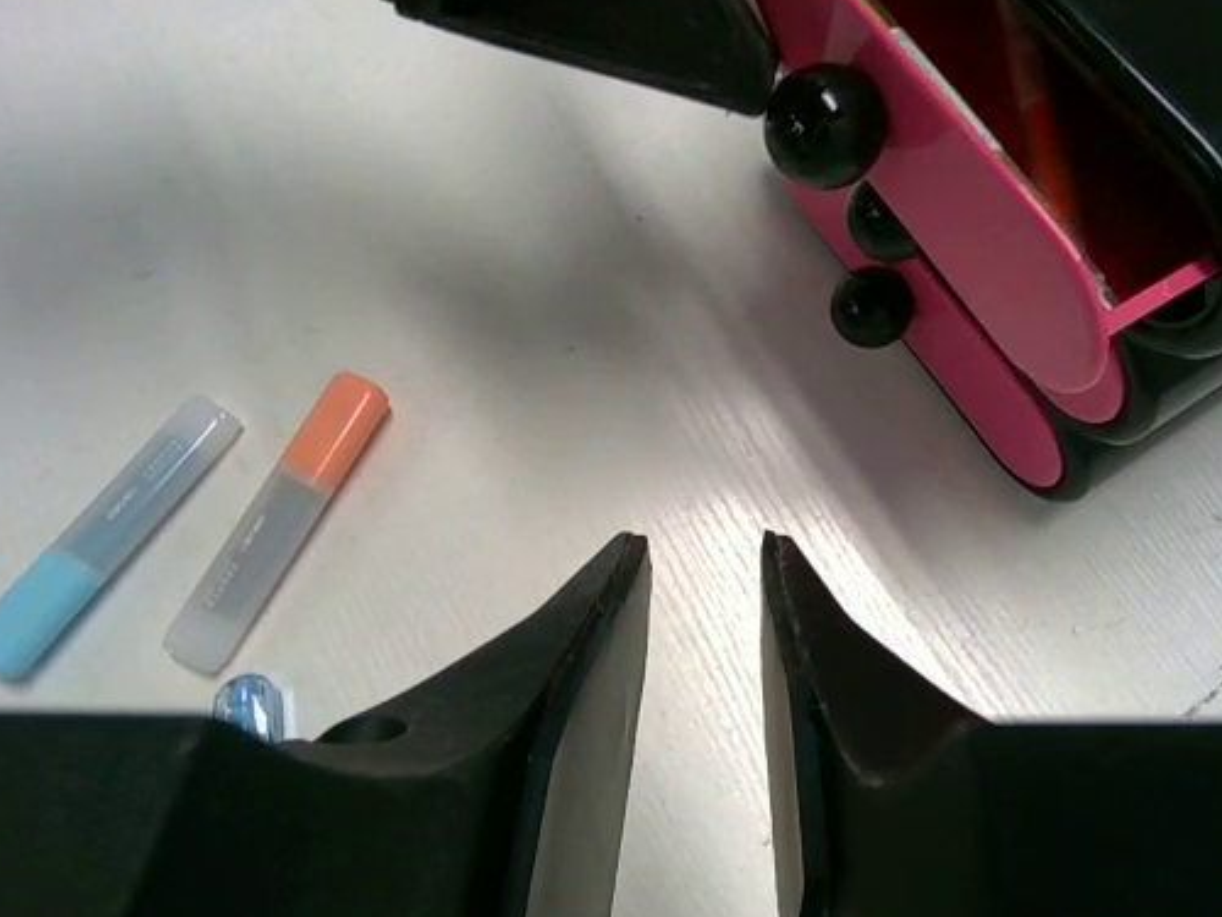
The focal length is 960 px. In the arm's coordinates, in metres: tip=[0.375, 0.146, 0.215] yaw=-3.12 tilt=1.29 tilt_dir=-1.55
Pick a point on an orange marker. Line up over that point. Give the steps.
Orange marker: at (213, 622)
Going straight down, the gripper lands at: (724, 726)
Error right in the image ≈ -0.181 m
Error up in the image ≈ 0.033 m
Image right, in the arm's axes = (cos(yaw), sin(yaw)) = (cos(-3.12), sin(-3.12)) = (-1.000, -0.022)
Image up, in the arm's axes = (-sin(yaw), cos(yaw)) = (0.022, -1.000)
Move = error right × image right + error up × image up = -0.181 × (-1.000, -0.022) + 0.033 × (0.022, -1.000) = (0.182, -0.029) m
Goal = tip + move = (0.375, 0.146) + (0.182, -0.029) = (0.557, 0.117) m
Length of the move = √(0.182² + (-0.029)²) = 0.184 m
Already lined up (within 0.02 m)? 0.184 ≥ 0.02, so no
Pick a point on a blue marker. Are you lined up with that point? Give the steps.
Blue marker: at (28, 619)
Going straight down, the gripper lands at: (724, 726)
Error right in the image ≈ -0.246 m
Error up in the image ≈ 0.032 m
Image right, in the arm's axes = (cos(yaw), sin(yaw)) = (cos(-3.12), sin(-3.12)) = (-1.000, -0.022)
Image up, in the arm's axes = (-sin(yaw), cos(yaw)) = (0.022, -1.000)
Move = error right × image right + error up × image up = -0.246 × (-1.000, -0.022) + 0.032 × (0.022, -1.000) = (0.247, -0.027) m
Goal = tip + move = (0.375, 0.146) + (0.247, -0.027) = (0.622, 0.119) m
Length of the move = √(0.247² + (-0.027)²) = 0.248 m
Lined up (within 0.02 m)? 0.248 ≥ 0.02, so no
